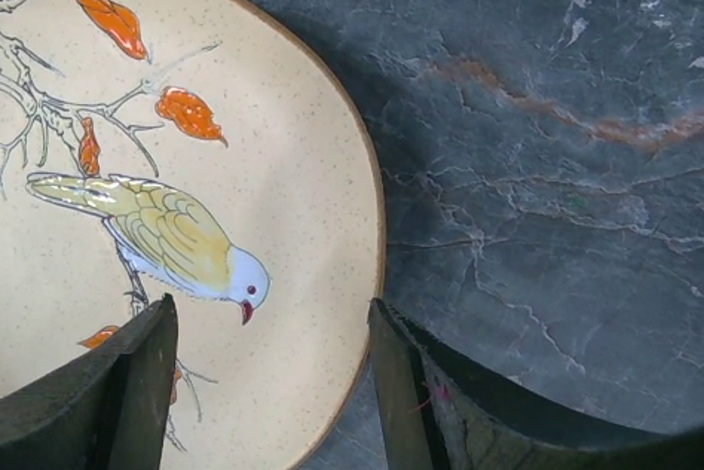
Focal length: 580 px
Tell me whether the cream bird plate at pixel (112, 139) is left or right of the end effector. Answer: left
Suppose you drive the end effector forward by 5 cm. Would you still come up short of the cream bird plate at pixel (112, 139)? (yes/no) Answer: Yes.
